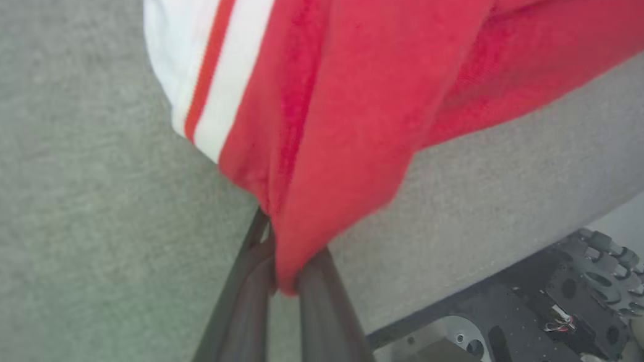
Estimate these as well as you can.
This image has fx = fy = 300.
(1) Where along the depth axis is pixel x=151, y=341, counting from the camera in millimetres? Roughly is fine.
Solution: ~98 mm
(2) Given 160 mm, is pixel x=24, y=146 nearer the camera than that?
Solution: yep
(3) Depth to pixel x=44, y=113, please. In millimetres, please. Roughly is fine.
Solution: ~79 mm
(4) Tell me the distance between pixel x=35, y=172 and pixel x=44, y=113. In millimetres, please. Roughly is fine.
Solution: ~17 mm
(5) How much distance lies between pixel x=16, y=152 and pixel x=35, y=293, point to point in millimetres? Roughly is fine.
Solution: ~43 mm
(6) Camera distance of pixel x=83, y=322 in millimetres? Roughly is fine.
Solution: ~89 mm
